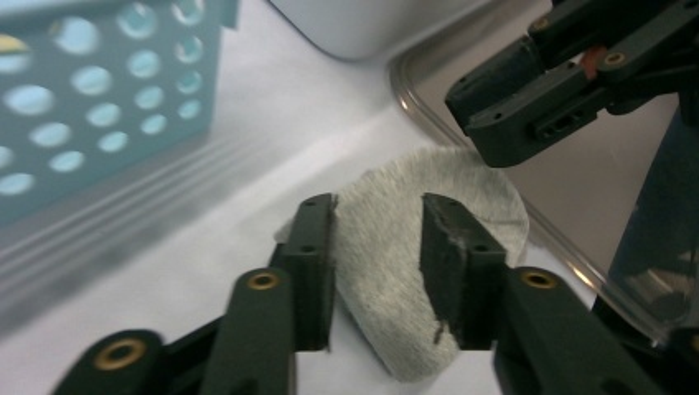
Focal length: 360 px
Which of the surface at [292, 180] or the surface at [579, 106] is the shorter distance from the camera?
the surface at [579, 106]

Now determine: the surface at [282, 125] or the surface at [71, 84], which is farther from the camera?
the surface at [282, 125]

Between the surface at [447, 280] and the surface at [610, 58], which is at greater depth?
the surface at [610, 58]

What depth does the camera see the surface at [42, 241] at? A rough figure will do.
5 inches

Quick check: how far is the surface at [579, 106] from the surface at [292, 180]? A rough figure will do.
5 inches

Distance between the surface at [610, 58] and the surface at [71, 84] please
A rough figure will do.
6 inches

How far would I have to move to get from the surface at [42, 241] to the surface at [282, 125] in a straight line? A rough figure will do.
4 inches

